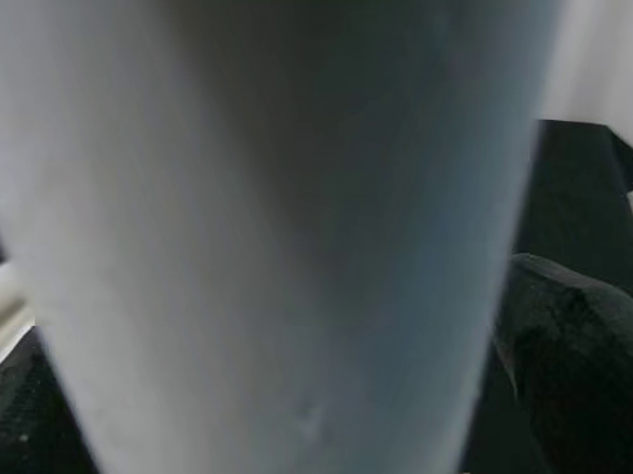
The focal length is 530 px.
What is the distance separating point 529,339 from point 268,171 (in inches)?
1.83

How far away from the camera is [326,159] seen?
0.05 metres

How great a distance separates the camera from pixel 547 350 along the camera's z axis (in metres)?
0.07

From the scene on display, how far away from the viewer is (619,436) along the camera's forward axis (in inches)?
2.49

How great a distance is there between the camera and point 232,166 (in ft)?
0.18

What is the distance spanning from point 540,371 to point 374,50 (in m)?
0.05

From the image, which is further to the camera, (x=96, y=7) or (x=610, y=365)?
(x=610, y=365)

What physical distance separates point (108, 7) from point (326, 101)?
0.072ft

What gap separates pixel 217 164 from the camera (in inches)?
2.13

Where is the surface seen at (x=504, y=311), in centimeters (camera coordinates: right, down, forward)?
(2.9, 1.1, 8.2)

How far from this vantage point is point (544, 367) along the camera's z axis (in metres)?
0.07

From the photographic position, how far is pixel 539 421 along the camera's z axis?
7.4cm

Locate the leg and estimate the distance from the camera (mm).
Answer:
[284,211], 55 mm

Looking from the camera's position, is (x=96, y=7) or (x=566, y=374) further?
(x=566, y=374)

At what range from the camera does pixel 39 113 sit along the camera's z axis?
56mm

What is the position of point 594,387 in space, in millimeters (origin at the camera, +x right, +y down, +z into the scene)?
(34, 18, 67)

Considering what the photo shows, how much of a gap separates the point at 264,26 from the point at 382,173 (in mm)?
19
